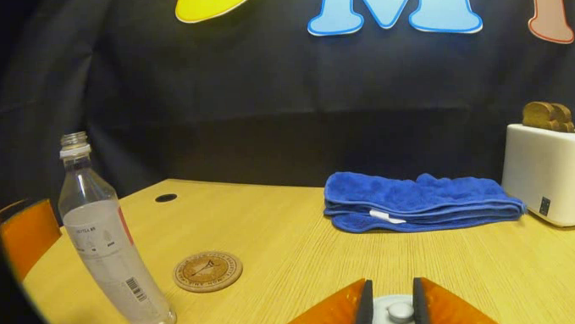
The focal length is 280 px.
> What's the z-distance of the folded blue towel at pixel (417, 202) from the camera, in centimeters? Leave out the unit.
39.1
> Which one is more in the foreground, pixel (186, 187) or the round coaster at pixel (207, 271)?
round coaster at pixel (207, 271)
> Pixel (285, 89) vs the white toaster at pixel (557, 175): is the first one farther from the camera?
yes
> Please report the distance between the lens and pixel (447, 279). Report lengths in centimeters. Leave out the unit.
22.2
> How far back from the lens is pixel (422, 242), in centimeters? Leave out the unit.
31.4
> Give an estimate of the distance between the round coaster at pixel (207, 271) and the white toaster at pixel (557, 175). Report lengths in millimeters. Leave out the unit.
499
